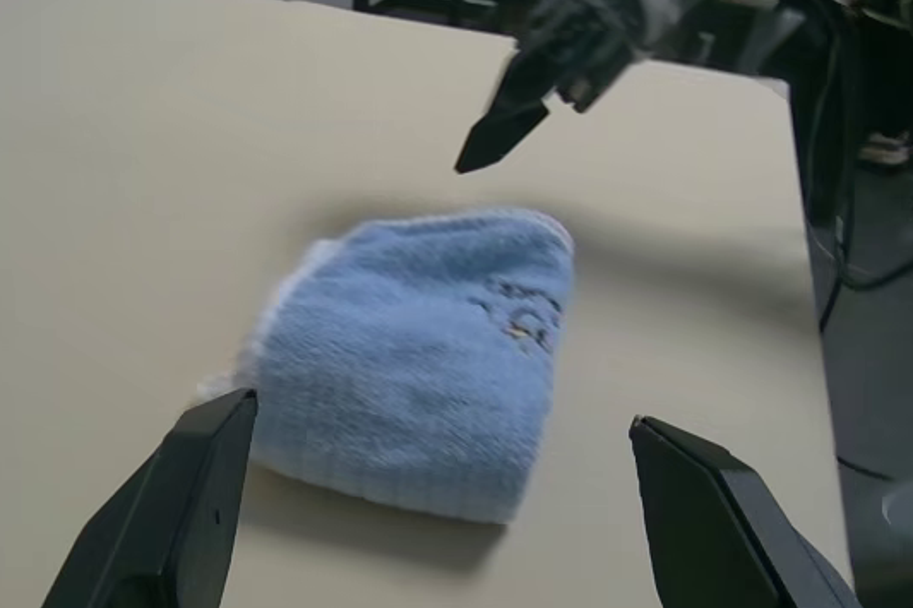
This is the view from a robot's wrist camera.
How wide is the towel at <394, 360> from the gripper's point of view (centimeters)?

Probably around 12.4 cm.

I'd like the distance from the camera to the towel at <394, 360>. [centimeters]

Depth: 27.6 cm.

